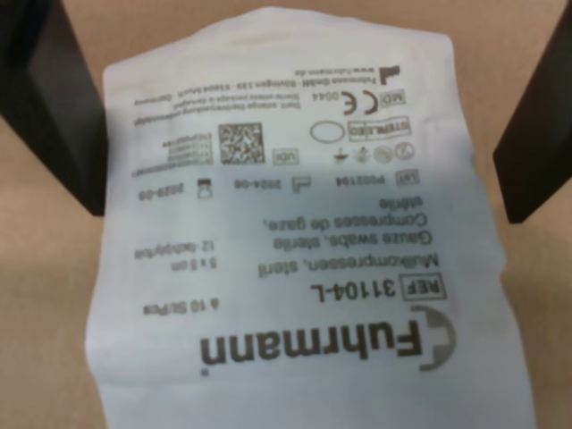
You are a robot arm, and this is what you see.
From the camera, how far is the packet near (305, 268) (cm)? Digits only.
9.2
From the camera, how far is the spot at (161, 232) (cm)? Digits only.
9.4
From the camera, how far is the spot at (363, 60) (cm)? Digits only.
11.0
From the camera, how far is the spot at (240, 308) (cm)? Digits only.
8.9
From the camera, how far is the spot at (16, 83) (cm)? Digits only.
8.1
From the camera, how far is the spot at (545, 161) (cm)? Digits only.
9.9
